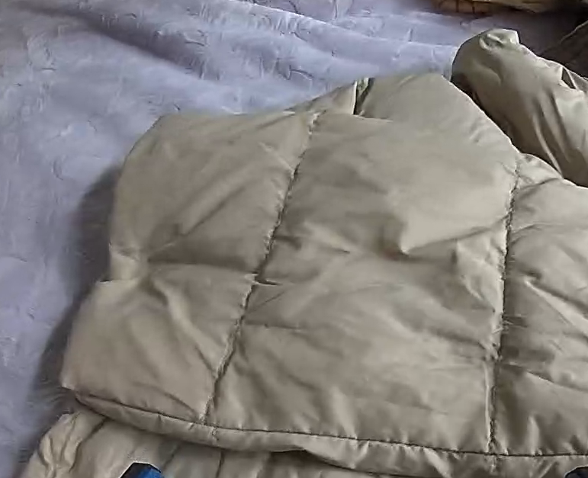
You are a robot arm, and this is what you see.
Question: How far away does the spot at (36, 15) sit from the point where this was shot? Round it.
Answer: 0.54 metres

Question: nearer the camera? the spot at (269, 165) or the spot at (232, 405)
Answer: the spot at (232, 405)

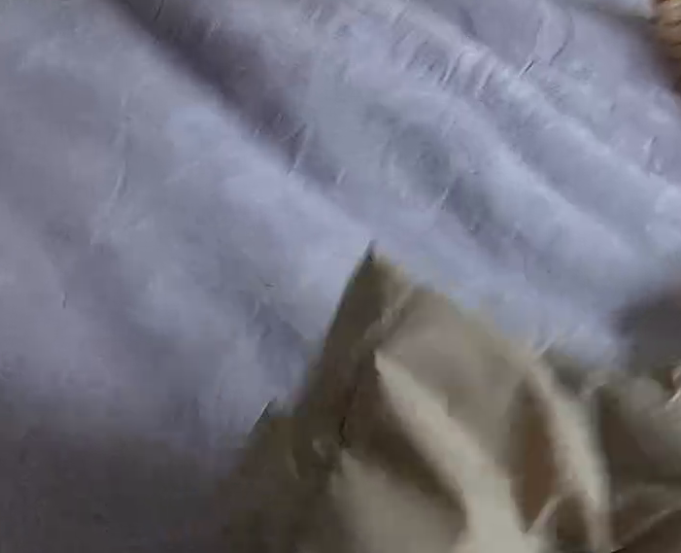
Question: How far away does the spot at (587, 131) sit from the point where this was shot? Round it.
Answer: 0.27 metres

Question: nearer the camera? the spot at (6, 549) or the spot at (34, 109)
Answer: the spot at (6, 549)

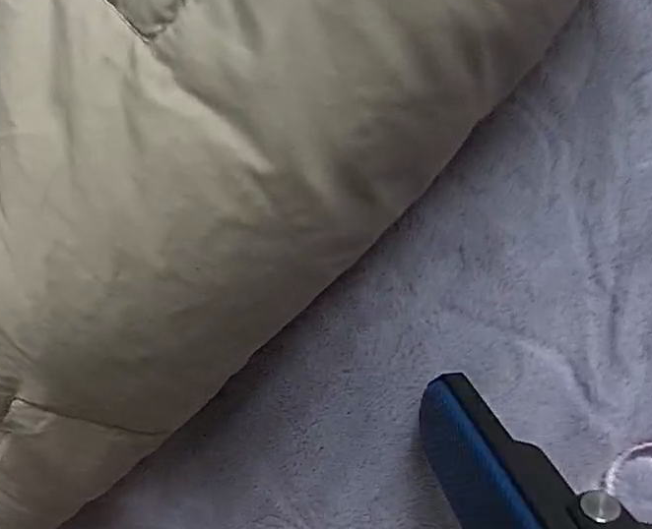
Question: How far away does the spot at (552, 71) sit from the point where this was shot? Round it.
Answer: 0.11 metres

